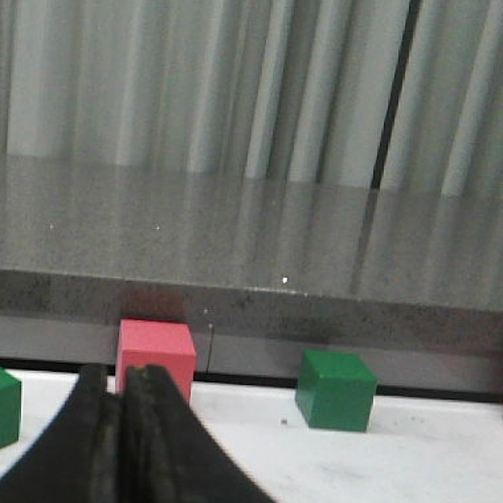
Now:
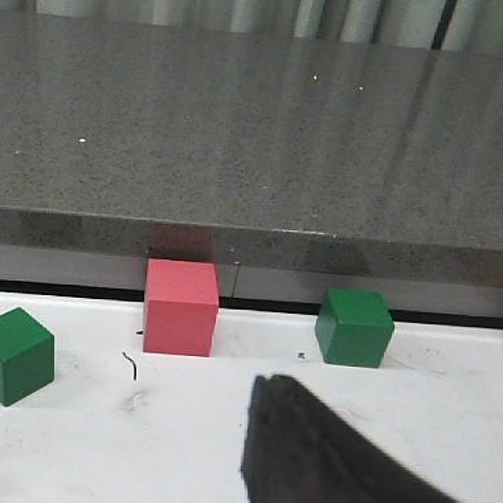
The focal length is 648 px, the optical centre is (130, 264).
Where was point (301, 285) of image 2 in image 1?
[278, 357]
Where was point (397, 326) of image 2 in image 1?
[378, 396]
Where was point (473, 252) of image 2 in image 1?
[443, 312]
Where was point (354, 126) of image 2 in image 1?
[311, 228]
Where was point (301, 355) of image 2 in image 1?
[283, 421]
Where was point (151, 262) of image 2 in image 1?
[123, 323]
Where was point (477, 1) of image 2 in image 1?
[407, 147]
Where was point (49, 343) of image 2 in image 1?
[16, 390]
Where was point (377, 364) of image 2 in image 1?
[364, 429]
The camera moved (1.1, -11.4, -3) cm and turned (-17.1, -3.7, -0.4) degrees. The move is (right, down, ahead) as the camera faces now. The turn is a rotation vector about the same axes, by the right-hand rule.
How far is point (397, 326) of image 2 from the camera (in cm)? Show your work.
Same point in image 1: (378, 396)
Lens distortion: small
Without the rotation = (378, 396) rotated by (17.1, 3.7, 0.4) degrees = (423, 203)
Disparity in y = 203 − 326 = -123 px
Pixels from centre = 203 − 264 = -61 px
Depth = (focal length × move down − pixels from centre × move ahead) / disparity = (648 × (-11.4) − (-61) × (-3)) / (-123) = (-7387.2 − 183) / (-123) = -7570.2 / (-123) = 61.5 cm
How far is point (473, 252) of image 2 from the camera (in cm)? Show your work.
Same point in image 1: (443, 312)
Lens distortion: small
Without the rotation = (443, 312) rotated by (17.1, 3.7, 0.4) degrees = (505, 117)
Disparity in y = 117 − 252 = -135 px
Pixels from centre = 117 − 264 = -147 px
Depth = (focal length × move down − pixels from centre × move ahead) / disparity = (648 × (-11.4) − (-147) × (-3)) / (-135) = (-7387.2 − 441) / (-135) = -7828.2 / (-135) = 58.0 cm
